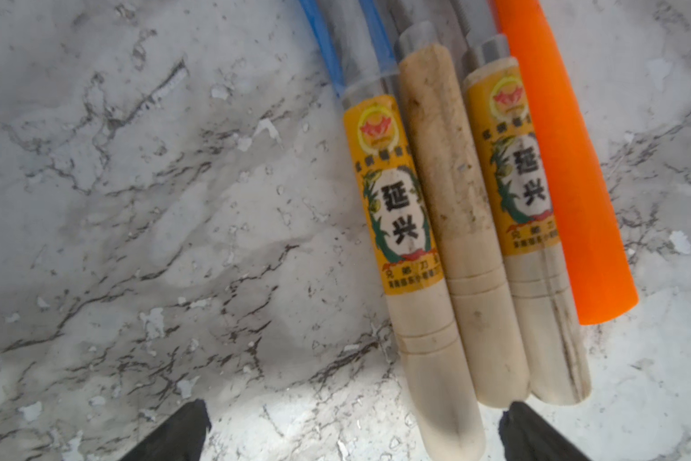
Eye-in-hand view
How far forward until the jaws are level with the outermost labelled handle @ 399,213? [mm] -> Roughly 34 mm ahead of the tips.
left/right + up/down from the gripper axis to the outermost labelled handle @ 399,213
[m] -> The alignment correction needed for the outermost labelled handle @ 399,213 in the end effector's frame is 0.018 m to the right and 0.050 m up.
